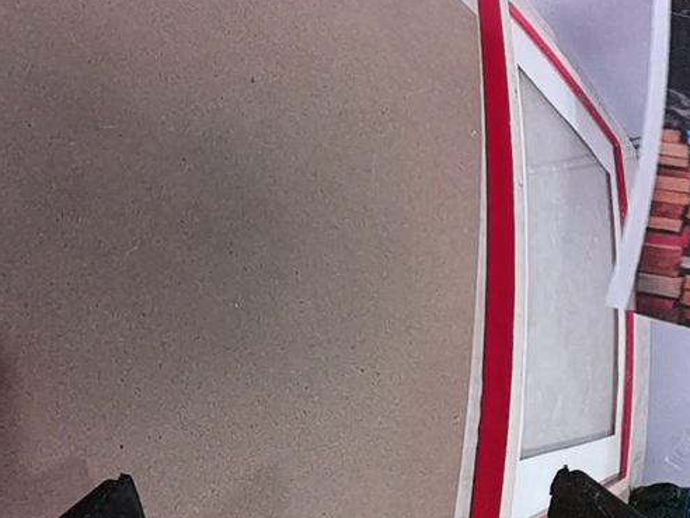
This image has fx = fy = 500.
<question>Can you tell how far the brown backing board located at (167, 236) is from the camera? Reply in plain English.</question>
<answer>Around 15.8 centimetres.</answer>
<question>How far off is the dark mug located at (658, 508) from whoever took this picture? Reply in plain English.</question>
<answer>I'd say 50.8 centimetres.</answer>
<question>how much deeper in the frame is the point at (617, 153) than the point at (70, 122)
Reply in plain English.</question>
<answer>It's 44.3 centimetres deeper.</answer>
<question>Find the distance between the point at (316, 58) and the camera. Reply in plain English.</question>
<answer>I'd say 21.7 centimetres.</answer>
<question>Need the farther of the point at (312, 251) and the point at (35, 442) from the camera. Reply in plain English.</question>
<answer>The point at (312, 251) is deeper.</answer>
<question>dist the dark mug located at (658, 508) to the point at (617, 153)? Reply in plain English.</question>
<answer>Roughly 47.7 centimetres.</answer>
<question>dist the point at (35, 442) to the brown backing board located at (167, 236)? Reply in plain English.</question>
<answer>approx 7.9 centimetres</answer>
